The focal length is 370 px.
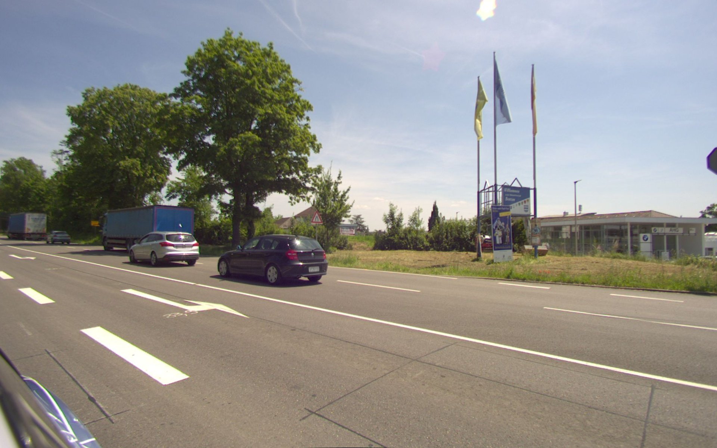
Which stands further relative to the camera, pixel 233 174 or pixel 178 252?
pixel 233 174

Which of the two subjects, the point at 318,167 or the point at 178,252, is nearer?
the point at 178,252

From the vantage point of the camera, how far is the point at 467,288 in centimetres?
1056

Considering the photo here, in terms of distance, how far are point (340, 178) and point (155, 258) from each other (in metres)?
16.7

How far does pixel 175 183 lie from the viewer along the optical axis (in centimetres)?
4199

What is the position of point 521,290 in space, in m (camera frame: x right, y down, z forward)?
(4.67, 1.82, 10.30)

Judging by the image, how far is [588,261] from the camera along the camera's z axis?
19.8m

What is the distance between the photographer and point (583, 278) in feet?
40.1

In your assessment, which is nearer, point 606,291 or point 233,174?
point 606,291

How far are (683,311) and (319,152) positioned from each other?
27.6 meters

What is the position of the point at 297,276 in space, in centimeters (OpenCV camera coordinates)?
(-144, 135, 966)

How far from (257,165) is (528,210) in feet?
59.6

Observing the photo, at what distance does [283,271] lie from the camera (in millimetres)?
10107

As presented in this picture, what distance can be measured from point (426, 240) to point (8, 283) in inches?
1219

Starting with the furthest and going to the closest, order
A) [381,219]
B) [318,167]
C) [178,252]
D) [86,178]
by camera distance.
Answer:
1. [86,178]
2. [381,219]
3. [318,167]
4. [178,252]

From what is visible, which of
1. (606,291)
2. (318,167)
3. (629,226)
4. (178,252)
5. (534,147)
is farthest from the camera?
(629,226)

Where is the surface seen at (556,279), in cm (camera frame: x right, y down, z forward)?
(680, 182, 1243)

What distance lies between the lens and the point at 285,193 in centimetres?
3471

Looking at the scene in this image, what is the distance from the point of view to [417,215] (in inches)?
1468

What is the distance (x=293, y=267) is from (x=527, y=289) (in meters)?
6.44

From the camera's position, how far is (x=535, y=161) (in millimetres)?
21871

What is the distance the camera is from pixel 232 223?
122 feet

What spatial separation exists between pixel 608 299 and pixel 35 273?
17.3m
